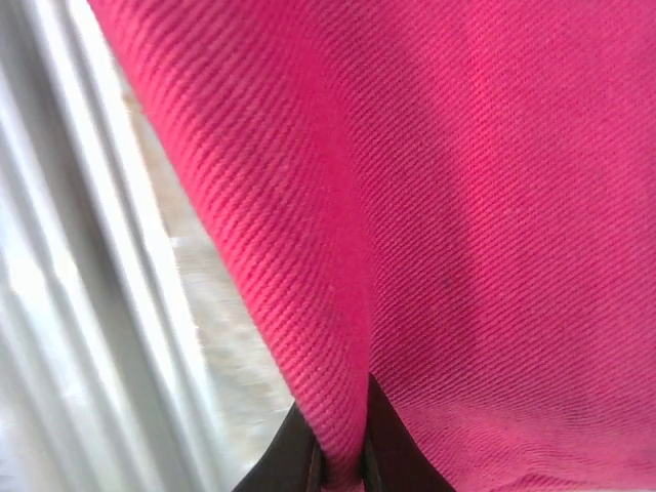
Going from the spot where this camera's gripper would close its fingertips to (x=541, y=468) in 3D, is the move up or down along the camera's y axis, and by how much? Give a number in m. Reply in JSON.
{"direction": "down", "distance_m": 0.035}

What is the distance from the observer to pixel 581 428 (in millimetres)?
121

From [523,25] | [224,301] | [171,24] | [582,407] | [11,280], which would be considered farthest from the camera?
[11,280]

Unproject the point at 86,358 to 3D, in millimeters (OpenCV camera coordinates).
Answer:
(-111, 50, 180)

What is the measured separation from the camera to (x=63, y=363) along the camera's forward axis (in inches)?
7.30

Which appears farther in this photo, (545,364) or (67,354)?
(67,354)

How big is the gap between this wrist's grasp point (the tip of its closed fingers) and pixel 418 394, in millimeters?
33

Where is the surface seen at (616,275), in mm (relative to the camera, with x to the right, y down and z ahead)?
(80, 8, 112)

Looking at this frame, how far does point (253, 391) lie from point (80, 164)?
4.24 inches

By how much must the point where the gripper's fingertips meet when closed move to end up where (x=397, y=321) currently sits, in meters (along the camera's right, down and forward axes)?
(0.017, -0.014, 0.020)

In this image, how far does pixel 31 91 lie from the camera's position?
14.5 centimetres

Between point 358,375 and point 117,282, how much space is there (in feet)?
0.411

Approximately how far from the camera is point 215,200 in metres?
0.068

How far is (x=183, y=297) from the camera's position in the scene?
15.4cm

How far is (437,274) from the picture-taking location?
11.3 centimetres

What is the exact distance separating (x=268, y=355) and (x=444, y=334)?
6.9 cm

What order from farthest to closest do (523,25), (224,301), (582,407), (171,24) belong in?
(224,301) → (582,407) → (523,25) → (171,24)

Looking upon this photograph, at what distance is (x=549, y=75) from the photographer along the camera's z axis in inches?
3.99

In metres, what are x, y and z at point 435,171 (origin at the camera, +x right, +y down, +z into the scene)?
(0.027, -0.020, 0.106)

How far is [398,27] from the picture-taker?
0.098m

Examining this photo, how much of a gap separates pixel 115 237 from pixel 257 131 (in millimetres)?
111

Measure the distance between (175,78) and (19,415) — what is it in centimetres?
22.9

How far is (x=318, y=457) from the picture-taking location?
0.225 feet

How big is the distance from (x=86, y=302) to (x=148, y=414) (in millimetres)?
57

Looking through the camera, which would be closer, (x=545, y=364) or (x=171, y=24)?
(x=171, y=24)

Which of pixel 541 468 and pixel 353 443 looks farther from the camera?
pixel 541 468

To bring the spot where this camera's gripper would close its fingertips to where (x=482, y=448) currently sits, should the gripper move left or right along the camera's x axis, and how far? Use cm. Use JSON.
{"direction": "right", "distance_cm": 4.4}
